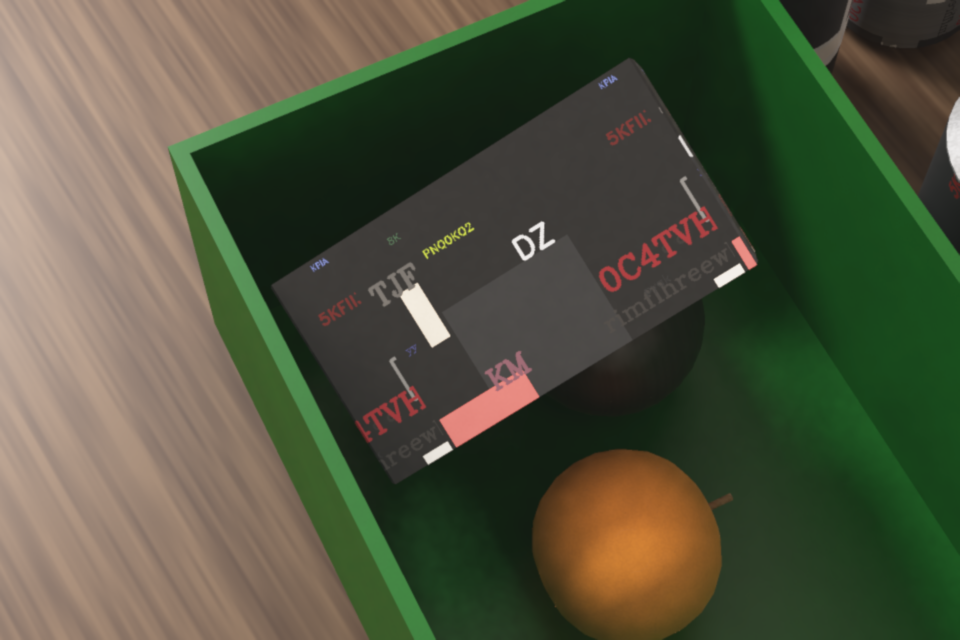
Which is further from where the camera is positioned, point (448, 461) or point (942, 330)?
point (448, 461)

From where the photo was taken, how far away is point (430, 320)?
0.563 m

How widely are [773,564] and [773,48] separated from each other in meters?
0.176

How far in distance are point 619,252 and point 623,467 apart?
0.082 m

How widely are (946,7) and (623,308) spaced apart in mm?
247

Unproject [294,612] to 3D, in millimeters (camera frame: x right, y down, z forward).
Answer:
(-63, 100, 643)

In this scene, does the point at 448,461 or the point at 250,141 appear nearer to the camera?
the point at 250,141

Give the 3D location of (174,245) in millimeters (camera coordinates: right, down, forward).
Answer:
(-115, -28, 709)

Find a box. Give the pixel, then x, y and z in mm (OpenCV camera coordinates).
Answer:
(515,271), at (11, -14, 558)

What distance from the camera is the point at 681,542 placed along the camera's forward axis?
1.934 ft

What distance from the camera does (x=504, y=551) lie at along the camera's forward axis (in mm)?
650

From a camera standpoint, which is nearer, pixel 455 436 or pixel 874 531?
pixel 455 436

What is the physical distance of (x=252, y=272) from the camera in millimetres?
665

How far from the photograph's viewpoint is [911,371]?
2.047 feet

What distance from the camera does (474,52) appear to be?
0.615 metres

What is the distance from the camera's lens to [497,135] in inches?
26.21

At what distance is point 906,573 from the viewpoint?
0.646m

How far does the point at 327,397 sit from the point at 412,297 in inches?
4.88
